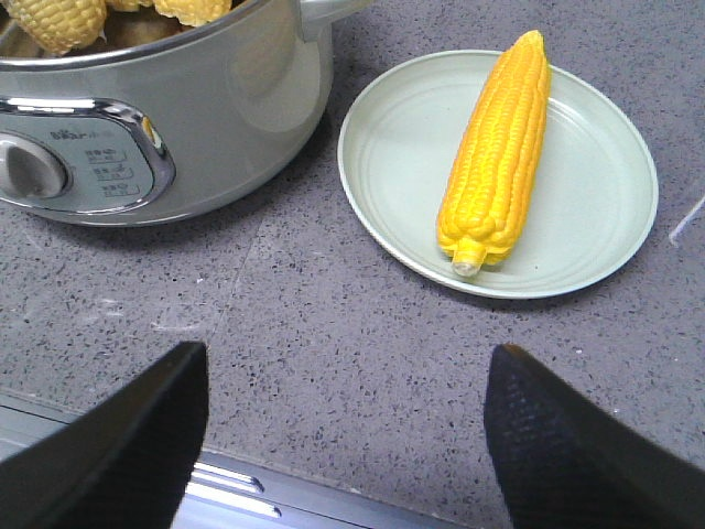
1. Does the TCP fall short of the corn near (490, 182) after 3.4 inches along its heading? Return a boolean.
true
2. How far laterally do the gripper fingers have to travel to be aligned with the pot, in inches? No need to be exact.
4 inches left
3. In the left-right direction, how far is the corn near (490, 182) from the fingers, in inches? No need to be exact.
3 inches right
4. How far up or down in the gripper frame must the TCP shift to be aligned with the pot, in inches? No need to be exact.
1 inch up
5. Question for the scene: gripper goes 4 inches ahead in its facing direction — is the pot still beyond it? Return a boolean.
true
